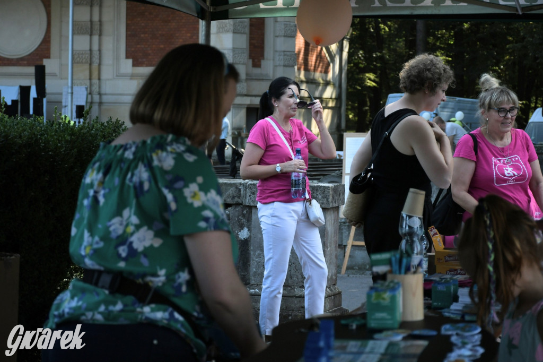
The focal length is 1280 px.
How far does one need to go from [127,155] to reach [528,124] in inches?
1297

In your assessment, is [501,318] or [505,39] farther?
[505,39]

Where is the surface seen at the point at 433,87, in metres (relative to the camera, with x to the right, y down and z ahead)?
(0.92, -0.53, 7.32)

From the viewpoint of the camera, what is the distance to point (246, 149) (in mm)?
9668

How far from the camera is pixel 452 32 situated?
59948 millimetres

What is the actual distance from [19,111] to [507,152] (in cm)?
3806

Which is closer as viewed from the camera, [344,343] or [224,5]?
[344,343]

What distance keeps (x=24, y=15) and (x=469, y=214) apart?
45519 millimetres

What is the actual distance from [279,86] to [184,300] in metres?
6.16

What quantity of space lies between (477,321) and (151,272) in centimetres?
123

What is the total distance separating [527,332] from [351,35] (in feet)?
189

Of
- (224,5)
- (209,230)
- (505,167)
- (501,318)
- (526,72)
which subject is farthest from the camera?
(526,72)

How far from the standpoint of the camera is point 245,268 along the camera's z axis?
11873 millimetres

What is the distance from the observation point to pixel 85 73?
1922 inches

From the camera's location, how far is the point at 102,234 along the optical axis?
3699mm

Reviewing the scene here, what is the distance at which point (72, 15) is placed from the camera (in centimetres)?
4728

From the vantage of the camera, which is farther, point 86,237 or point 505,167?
point 505,167

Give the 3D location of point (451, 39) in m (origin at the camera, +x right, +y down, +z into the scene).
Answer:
(8.43, -6.64, 60.07)

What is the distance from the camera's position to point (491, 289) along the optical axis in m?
4.17

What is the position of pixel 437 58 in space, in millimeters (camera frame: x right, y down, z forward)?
(952, -703, 7353)

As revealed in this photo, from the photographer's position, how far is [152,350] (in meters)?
3.67

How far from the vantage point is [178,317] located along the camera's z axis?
3720mm

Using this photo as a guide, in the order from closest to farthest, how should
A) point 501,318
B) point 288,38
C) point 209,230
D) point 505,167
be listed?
point 209,230 → point 501,318 → point 505,167 → point 288,38
